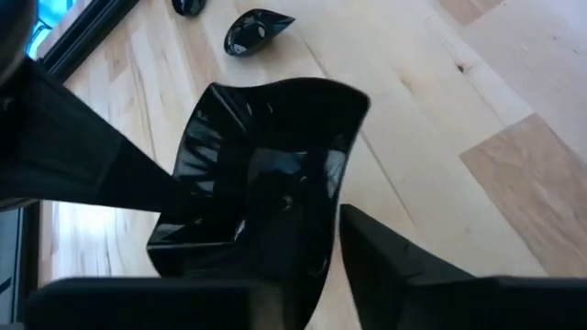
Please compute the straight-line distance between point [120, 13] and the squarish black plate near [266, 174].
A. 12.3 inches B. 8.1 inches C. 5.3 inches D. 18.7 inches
D. 18.7 inches
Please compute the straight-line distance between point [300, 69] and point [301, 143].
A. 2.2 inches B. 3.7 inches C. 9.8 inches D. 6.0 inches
D. 6.0 inches
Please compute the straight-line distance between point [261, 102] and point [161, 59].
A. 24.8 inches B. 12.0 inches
B. 12.0 inches
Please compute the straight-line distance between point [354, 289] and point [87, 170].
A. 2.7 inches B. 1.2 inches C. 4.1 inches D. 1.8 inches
C. 4.1 inches
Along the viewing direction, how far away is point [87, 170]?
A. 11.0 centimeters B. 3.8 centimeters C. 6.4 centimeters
A. 11.0 centimeters
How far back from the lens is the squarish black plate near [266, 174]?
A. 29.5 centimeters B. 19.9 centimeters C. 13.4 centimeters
C. 13.4 centimeters
